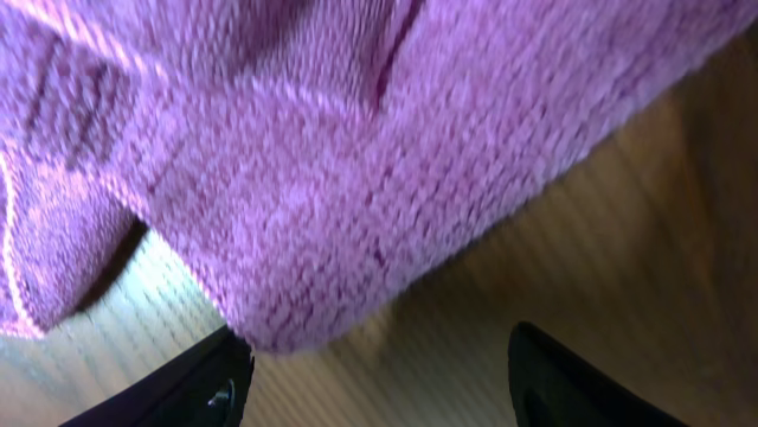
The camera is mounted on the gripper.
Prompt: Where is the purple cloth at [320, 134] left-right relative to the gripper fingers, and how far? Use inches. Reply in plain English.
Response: 0.4 inches left or so.

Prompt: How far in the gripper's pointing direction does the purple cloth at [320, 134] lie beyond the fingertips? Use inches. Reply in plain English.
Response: Approx. 0.3 inches.

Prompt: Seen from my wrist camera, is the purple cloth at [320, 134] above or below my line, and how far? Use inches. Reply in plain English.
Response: Moving 2.1 inches up aligns it.

